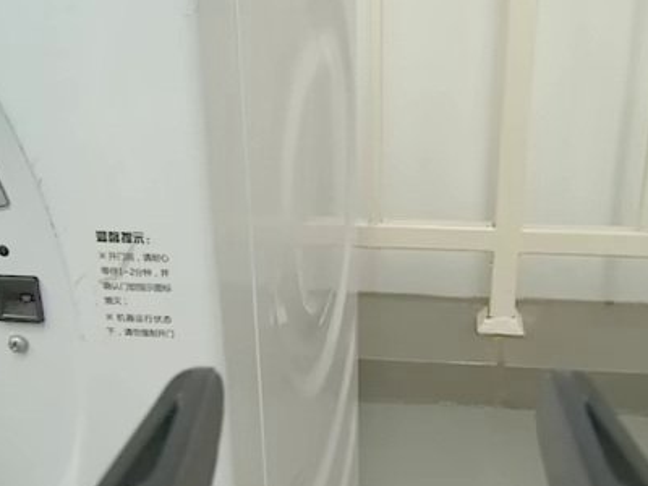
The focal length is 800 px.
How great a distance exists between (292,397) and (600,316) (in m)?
0.867

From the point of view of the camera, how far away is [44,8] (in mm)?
279

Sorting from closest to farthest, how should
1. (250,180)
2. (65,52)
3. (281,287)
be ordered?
(65,52) → (250,180) → (281,287)

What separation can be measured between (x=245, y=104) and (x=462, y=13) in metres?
0.782

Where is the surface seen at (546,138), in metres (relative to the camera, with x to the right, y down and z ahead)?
(0.315, -0.146, 1.109)

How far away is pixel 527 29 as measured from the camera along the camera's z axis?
0.958m

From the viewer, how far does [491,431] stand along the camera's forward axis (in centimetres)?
101.3

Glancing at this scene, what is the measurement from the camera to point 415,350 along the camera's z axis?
1095mm

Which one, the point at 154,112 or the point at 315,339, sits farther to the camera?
the point at 315,339

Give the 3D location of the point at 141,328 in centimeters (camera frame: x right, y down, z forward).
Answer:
(-7.1, 3.4, 31.4)

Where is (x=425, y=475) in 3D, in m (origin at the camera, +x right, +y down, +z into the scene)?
(0.121, 0.277, 0.932)

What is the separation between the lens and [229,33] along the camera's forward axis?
0.996ft

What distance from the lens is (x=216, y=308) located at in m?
0.309

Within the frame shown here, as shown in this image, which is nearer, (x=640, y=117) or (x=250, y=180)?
(x=250, y=180)

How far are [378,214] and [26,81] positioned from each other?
0.848 m

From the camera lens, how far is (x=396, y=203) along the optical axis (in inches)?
44.76

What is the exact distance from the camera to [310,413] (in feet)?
1.633

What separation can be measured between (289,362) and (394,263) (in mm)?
789

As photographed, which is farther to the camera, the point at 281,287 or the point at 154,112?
the point at 281,287

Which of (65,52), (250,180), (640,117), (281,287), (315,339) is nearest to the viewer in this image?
(65,52)

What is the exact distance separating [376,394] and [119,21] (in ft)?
2.816

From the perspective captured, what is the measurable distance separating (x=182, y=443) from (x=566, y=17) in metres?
1.078

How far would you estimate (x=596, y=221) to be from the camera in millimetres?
1135
